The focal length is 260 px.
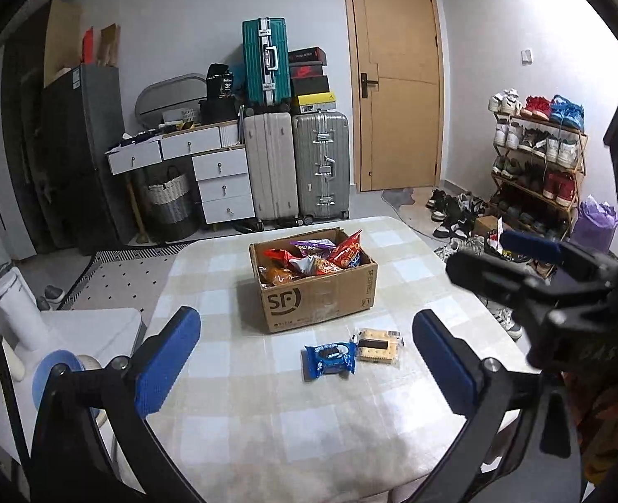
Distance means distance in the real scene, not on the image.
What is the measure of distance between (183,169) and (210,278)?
5.411 feet

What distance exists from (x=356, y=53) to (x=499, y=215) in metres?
1.972

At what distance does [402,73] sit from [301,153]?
60.06 inches

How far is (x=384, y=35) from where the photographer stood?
179.8cm

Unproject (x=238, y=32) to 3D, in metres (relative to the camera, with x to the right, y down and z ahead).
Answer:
(-0.635, -1.936, 1.579)

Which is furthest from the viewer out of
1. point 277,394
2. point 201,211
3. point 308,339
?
point 201,211

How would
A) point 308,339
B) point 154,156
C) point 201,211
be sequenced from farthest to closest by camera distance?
point 201,211
point 154,156
point 308,339

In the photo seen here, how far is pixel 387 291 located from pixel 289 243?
0.902 feet

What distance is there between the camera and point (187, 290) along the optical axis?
26.26 inches

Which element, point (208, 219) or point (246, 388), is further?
point (208, 219)

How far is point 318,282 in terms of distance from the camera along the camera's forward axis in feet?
1.649

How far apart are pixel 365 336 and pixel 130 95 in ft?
8.793

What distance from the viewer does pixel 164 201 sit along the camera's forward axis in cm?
175.7

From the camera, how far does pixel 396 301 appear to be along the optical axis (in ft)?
1.924

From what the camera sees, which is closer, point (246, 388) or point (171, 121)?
point (246, 388)

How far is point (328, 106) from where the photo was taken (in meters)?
1.745

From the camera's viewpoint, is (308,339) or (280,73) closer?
(308,339)

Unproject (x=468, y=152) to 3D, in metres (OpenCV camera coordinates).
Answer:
(1.786, -1.073, 2.275)

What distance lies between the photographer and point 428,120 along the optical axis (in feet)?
7.744

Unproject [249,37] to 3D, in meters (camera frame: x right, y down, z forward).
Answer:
(-0.466, -1.637, 1.415)

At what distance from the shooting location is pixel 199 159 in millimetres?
1663

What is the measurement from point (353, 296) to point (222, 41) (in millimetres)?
2378

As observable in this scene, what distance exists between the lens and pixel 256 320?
0.570 meters
